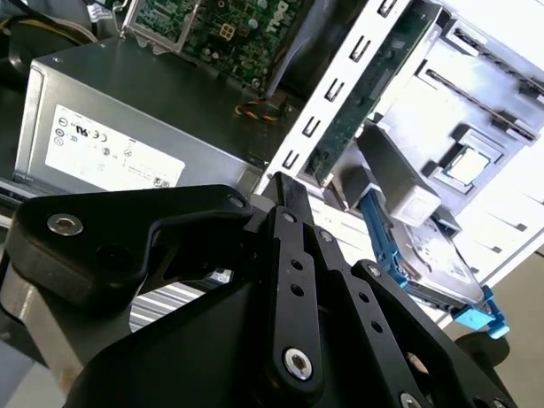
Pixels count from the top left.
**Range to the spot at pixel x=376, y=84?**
That's 11.0 in.

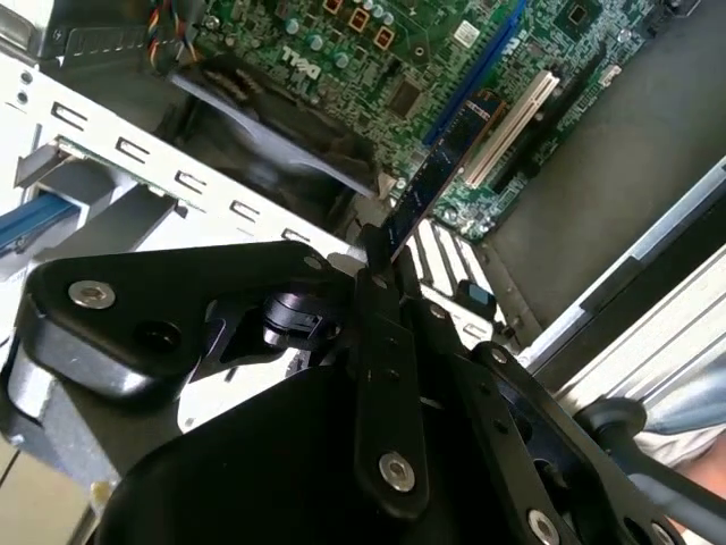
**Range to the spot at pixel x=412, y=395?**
That's 3.1 in.

